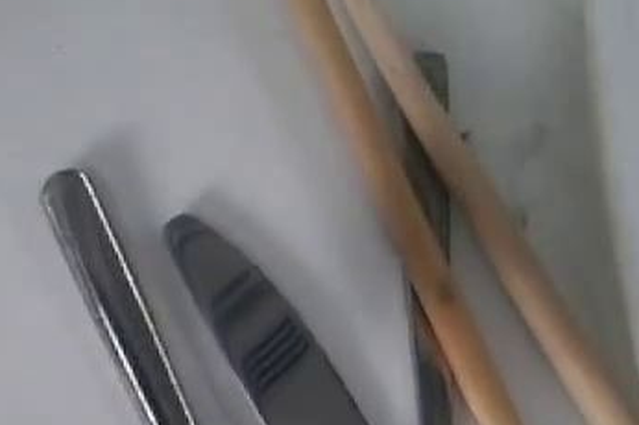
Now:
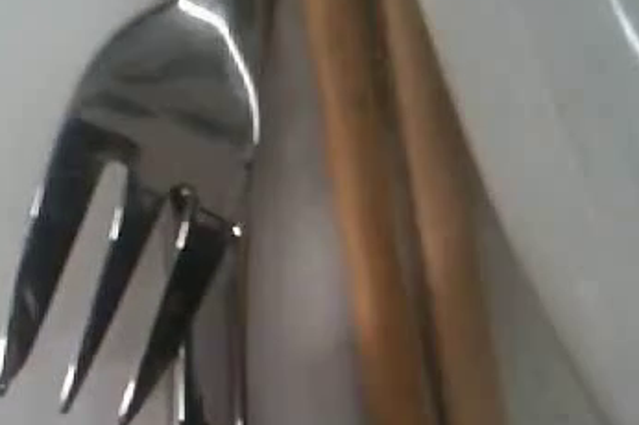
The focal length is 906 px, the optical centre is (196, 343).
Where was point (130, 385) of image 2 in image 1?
out of view
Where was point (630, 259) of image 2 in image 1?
out of view
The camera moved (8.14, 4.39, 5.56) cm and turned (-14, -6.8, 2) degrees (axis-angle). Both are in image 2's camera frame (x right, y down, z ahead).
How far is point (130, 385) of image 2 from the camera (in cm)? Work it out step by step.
Match in image 1: out of view, so can't triangulate
Depth by eye ≈ 11.6 cm
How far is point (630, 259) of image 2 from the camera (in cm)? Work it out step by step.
Match in image 1: out of view, so can't triangulate
Depth by eye ≈ 11.5 cm
